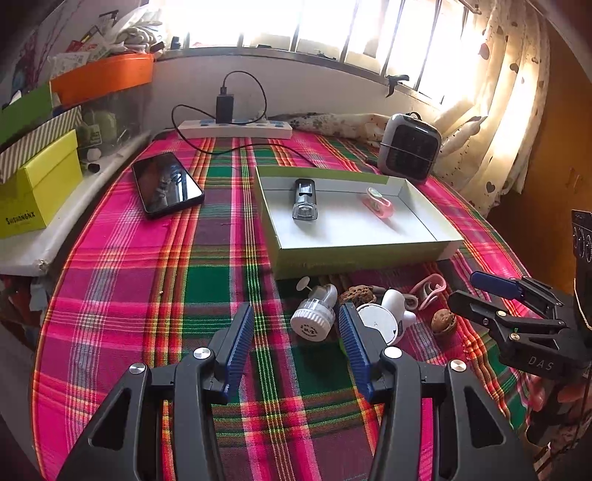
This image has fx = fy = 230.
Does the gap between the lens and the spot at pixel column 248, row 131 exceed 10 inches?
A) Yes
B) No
A) Yes
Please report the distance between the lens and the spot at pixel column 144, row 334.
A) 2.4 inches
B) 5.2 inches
B) 5.2 inches
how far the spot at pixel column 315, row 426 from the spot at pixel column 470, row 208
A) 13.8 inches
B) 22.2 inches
B) 22.2 inches
